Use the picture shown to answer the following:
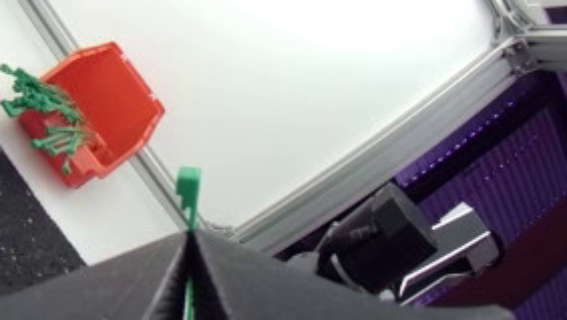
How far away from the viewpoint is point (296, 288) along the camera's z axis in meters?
0.064

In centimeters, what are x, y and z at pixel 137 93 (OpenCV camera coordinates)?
(-23.0, -10.5, 69.1)

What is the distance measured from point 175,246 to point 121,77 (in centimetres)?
64.7

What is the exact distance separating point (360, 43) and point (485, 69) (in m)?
0.257

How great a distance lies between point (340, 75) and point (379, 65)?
0.077 meters

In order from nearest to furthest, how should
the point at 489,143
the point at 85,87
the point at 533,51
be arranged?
the point at 85,87 → the point at 533,51 → the point at 489,143

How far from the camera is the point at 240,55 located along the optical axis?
80.9 cm

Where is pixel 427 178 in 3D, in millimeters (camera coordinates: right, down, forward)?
(905, 122, 2763)

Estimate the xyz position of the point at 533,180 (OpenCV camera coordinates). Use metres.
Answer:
(1.711, 0.166, 2.764)

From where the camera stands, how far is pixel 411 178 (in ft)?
9.208

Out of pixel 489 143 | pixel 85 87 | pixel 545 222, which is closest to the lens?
pixel 85 87

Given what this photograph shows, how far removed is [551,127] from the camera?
8.817 ft

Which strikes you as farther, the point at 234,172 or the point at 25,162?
the point at 234,172

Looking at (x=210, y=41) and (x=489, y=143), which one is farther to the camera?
(x=489, y=143)

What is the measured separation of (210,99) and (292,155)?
0.614 ft

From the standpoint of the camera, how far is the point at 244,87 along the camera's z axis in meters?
0.824

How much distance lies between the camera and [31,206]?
0.426 metres

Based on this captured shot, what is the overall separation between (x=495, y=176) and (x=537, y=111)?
491 mm

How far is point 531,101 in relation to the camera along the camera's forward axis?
2638 millimetres

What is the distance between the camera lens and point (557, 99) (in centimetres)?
258.2

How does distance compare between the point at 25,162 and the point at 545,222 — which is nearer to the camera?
the point at 25,162

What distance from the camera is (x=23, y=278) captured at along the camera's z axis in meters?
0.354

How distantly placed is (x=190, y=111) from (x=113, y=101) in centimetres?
17.0
